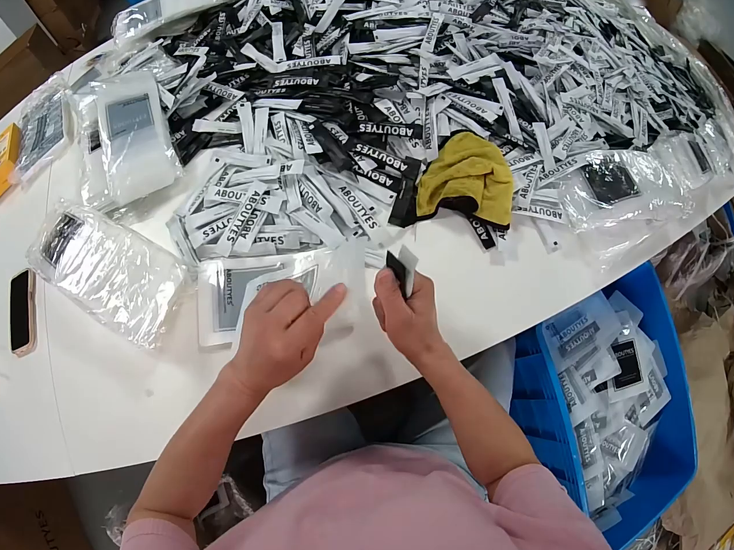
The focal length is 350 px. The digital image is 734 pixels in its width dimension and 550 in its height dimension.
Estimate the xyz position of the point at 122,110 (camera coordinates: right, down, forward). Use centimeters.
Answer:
(-43.2, -31.8, 48.1)

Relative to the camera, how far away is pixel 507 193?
49.1cm

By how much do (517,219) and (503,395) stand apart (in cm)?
31.9

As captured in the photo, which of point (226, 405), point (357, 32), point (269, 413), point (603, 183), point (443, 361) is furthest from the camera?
point (357, 32)

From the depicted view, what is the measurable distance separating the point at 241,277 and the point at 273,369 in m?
0.206

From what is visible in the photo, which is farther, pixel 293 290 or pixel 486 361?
pixel 486 361

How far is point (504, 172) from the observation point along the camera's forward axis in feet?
1.635

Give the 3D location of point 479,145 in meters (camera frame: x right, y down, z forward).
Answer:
(0.186, -0.208, 0.523)

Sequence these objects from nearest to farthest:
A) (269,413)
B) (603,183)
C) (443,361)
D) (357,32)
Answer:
1. (443,361)
2. (269,413)
3. (603,183)
4. (357,32)

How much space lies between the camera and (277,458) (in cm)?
50.2

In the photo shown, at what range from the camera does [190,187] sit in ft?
1.705

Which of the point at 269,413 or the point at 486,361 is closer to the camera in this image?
the point at 269,413

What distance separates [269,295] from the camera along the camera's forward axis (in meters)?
0.315

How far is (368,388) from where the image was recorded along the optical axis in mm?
435

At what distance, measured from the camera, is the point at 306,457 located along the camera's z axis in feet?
1.584

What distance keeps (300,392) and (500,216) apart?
37.2 cm

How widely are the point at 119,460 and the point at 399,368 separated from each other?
45.0cm

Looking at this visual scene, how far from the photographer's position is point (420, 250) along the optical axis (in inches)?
19.69

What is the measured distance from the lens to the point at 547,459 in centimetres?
62.4

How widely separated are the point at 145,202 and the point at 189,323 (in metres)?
0.241

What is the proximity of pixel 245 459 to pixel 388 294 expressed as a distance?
540 mm

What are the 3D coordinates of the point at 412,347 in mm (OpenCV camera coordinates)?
(46, 71, 344)

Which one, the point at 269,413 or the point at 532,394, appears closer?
the point at 269,413
